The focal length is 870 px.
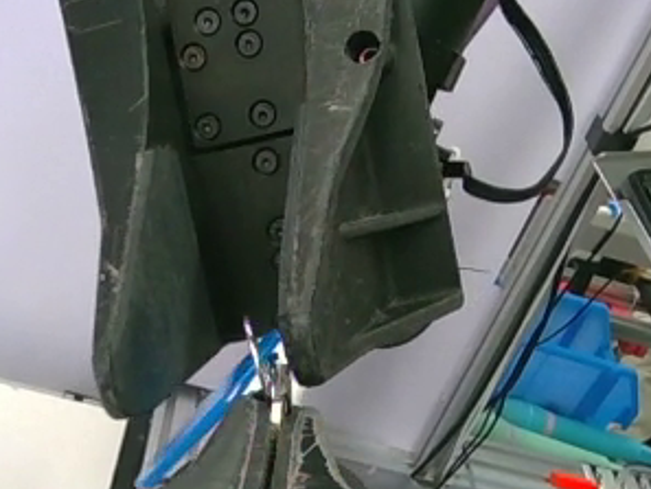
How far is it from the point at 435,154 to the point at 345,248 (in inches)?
1.60

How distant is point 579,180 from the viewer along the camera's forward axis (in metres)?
0.72

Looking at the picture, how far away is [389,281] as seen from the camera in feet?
0.68

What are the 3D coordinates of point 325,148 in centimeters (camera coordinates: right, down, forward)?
(0.0, -1.9, 17.4)

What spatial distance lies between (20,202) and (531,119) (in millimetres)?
455

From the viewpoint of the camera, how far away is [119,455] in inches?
31.05

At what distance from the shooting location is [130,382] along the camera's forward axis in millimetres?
159

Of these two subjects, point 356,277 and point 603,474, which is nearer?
point 356,277

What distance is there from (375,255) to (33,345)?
72.9cm

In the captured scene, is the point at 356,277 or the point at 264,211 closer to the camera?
the point at 356,277

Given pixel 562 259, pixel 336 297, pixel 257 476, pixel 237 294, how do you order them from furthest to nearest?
1. pixel 562 259
2. pixel 237 294
3. pixel 336 297
4. pixel 257 476

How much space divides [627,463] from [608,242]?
0.37 m

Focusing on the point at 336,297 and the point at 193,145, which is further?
the point at 193,145

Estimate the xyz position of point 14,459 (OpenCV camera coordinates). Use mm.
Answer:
(-276, 190, 744)

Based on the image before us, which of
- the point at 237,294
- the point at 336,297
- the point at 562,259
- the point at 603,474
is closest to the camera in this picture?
the point at 336,297

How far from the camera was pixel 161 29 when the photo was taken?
21.6cm

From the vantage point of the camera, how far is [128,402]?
0.16 m

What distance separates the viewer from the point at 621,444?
1062 mm

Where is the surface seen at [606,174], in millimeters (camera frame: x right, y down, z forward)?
(214, -52, 670)

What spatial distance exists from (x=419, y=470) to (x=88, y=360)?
36.0 cm

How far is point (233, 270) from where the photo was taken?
8.73 inches

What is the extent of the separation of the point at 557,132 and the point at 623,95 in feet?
0.23

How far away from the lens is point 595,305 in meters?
1.17
